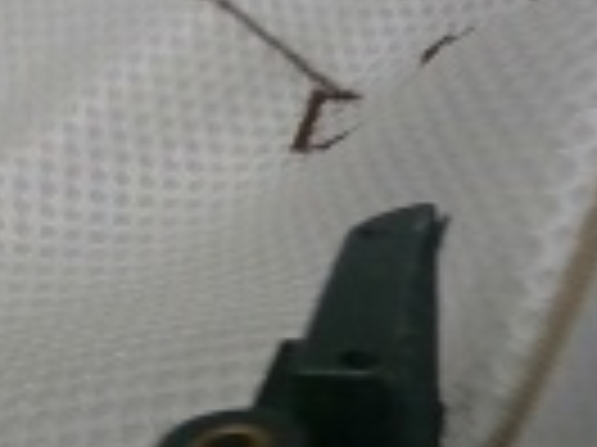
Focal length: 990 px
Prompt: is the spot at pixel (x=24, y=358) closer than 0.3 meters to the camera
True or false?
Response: true

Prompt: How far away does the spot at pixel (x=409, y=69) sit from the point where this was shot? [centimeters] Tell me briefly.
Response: Measured from the camera, the spot at pixel (x=409, y=69) is 17.9 centimeters away.

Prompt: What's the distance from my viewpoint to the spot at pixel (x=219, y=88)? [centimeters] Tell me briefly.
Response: Seen from the camera, the spot at pixel (x=219, y=88) lies at a depth of 18.6 centimeters.

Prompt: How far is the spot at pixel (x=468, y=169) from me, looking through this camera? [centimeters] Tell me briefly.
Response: In this image, the depth of the spot at pixel (x=468, y=169) is roughly 14.2 centimeters.

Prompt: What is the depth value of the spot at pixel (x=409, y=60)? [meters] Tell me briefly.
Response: The estimated depth of the spot at pixel (x=409, y=60) from the camera is 0.182 meters.

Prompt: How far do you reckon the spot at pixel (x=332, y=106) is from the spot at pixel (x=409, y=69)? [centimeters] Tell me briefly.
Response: Between the spot at pixel (x=332, y=106) and the spot at pixel (x=409, y=69), the distance is 1.5 centimeters.

